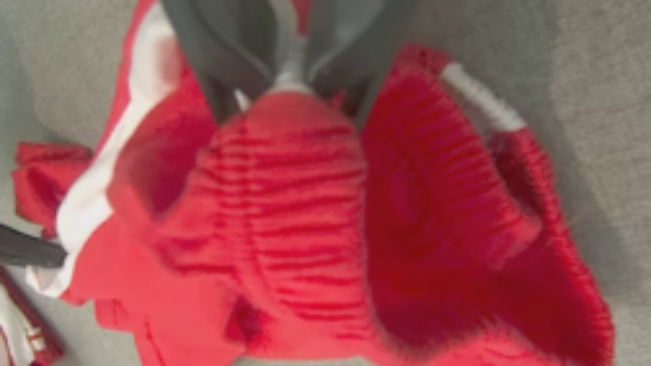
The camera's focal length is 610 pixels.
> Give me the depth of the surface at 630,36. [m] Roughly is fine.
0.13
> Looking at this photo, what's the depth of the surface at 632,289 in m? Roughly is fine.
0.16
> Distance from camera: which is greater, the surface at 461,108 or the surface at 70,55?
surface at 70,55
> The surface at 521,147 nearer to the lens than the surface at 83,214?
Yes.
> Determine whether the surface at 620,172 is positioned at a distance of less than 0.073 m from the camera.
No.
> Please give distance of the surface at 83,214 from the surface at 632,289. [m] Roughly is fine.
0.20
